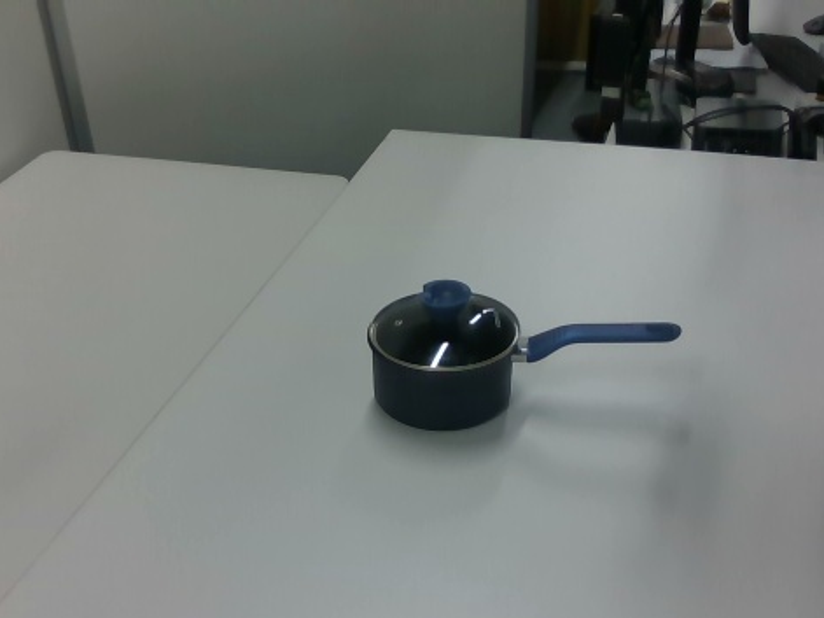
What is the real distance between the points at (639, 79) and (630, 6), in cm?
12.5
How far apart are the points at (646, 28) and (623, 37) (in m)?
0.05
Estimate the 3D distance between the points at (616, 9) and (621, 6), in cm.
0.6
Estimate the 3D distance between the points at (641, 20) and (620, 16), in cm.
3.7
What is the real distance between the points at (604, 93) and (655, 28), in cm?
9.1
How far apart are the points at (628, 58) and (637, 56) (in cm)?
0.8
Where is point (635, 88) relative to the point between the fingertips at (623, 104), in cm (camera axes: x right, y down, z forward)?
2.0, -2.4, 2.9
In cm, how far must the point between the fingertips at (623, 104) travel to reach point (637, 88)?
4.3
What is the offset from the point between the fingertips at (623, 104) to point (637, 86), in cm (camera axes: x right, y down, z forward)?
2.2, -2.6, 2.7
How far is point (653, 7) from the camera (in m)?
1.00
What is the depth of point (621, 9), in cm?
97.0
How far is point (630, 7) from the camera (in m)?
0.96
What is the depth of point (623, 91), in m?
1.00
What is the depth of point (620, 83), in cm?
97.1
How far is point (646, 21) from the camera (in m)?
0.98
